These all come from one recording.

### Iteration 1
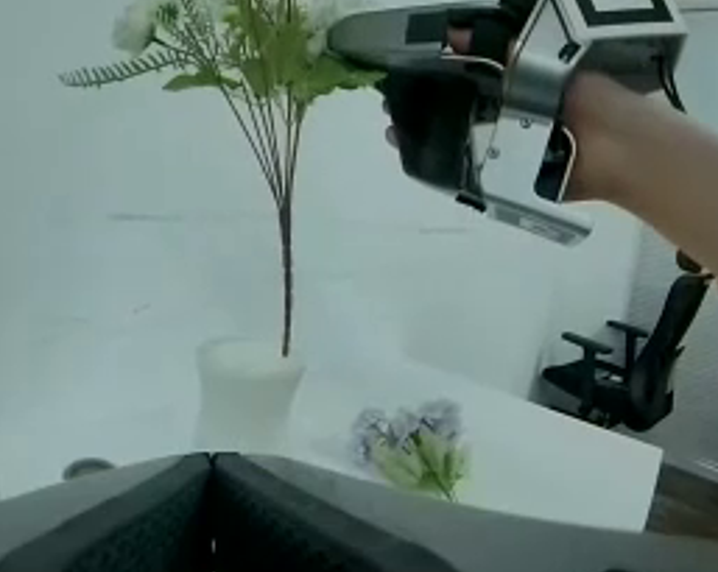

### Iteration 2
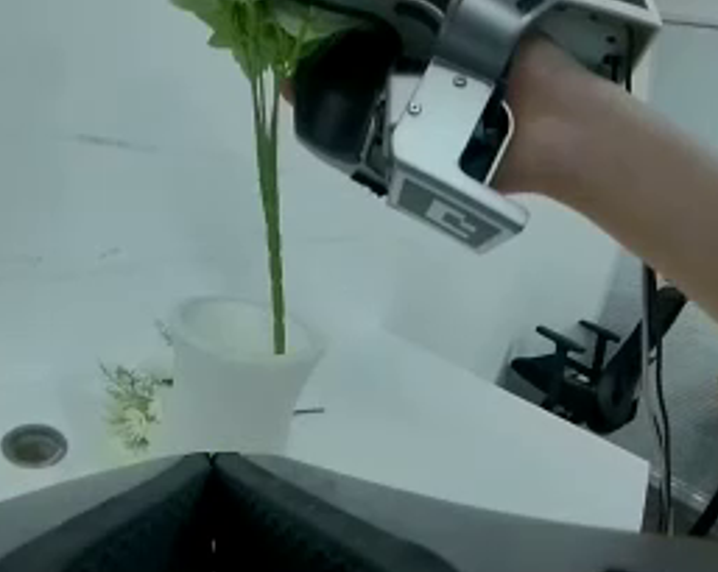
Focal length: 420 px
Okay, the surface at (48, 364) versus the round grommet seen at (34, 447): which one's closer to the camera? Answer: The round grommet seen at (34, 447).
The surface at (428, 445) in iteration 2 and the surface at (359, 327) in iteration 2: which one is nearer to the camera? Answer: The surface at (428, 445) in iteration 2.
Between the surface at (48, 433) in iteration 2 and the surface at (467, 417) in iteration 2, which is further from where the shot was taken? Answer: The surface at (467, 417) in iteration 2.
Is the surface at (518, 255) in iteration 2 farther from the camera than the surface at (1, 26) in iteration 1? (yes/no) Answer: Yes.
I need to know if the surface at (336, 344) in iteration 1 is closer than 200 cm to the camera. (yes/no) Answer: Yes.
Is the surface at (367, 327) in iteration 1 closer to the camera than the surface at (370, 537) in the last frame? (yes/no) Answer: No.
